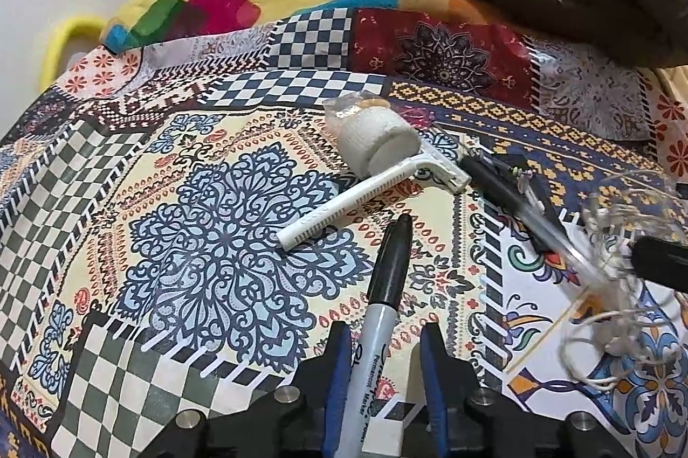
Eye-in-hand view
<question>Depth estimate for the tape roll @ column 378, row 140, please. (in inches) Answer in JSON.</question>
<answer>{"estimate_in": 5.7}</answer>
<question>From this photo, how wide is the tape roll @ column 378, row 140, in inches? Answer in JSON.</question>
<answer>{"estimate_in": 1.4}</answer>
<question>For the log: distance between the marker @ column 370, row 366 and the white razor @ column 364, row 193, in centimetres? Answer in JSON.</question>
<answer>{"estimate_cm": 7.8}</answer>
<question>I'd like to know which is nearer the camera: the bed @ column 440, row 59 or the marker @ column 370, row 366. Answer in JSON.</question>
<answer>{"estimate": "marker"}</answer>
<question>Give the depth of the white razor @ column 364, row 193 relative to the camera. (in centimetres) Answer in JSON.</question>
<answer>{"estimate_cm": 15.1}</answer>
